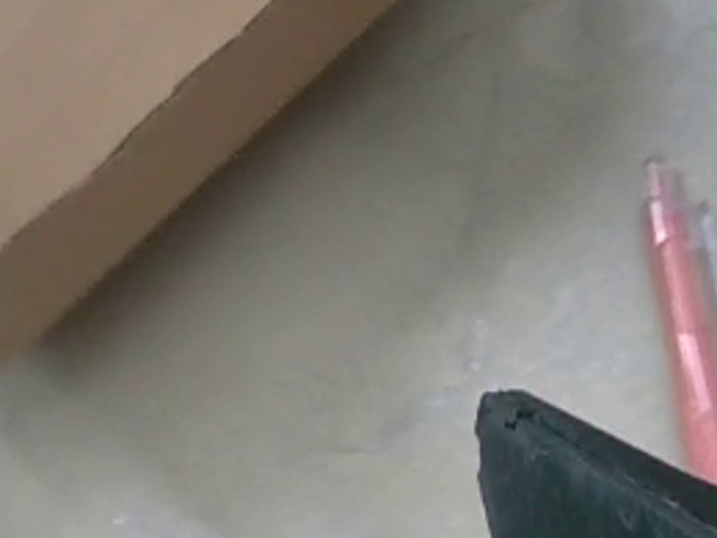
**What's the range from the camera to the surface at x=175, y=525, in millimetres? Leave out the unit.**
339

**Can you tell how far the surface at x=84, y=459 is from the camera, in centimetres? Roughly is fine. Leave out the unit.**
36

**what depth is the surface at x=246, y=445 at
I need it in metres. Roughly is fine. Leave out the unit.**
0.34

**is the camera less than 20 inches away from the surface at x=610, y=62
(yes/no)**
yes

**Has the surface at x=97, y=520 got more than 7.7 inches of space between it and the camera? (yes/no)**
yes

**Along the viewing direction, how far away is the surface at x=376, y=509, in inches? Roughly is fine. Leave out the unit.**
12

